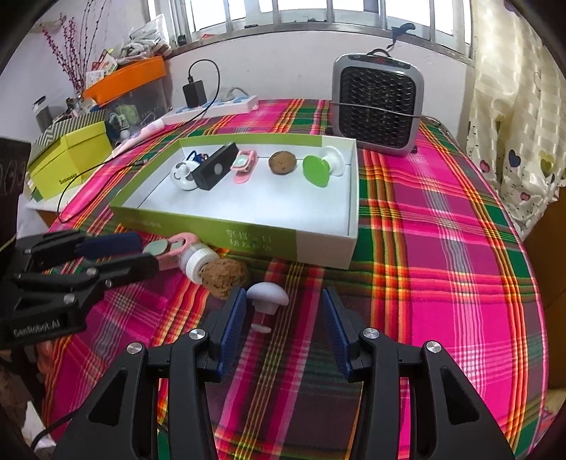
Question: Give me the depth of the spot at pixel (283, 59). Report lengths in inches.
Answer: 17.2 in or so.

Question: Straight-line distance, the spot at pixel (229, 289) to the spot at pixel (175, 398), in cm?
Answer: Estimated: 8.7 cm.

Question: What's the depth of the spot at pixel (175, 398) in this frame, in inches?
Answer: Estimated at 1.7 in.

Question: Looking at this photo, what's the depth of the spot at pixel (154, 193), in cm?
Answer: 23.6 cm or so.

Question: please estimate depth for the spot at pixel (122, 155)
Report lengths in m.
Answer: Depth: 0.365 m.

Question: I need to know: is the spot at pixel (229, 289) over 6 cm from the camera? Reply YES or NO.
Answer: YES

